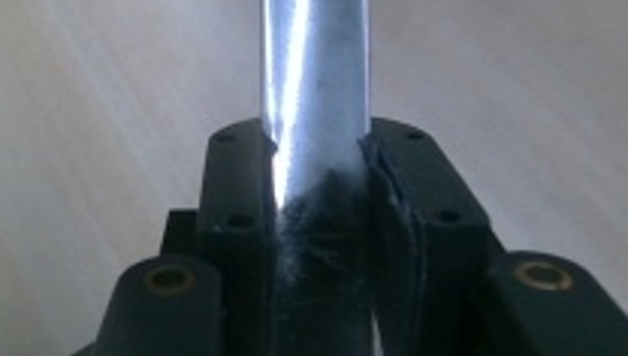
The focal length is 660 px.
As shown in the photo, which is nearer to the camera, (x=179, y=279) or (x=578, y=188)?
(x=179, y=279)

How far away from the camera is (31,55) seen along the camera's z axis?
14.5 cm

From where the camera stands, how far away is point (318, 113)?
88 mm

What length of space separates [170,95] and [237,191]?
0.07 meters

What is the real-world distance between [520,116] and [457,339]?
77mm

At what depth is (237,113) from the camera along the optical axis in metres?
0.14

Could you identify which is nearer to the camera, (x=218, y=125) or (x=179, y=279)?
(x=179, y=279)

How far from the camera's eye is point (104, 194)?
138mm

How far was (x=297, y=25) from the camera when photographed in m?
0.09

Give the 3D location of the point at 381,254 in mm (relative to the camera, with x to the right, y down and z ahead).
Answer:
(8, 10, 84)

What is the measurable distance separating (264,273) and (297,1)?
1.44 inches

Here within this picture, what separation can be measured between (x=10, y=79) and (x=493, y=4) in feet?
0.36

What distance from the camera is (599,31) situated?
14.6 cm

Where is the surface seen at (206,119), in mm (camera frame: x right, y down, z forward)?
(-24, -13, 142)

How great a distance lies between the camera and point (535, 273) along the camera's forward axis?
0.240 ft

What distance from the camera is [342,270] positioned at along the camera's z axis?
8.7 centimetres

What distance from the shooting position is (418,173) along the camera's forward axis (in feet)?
0.27

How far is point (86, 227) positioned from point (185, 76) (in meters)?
0.04

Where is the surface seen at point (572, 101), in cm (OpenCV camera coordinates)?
(5.4, -1.6, 14.2)

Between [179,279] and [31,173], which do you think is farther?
[31,173]
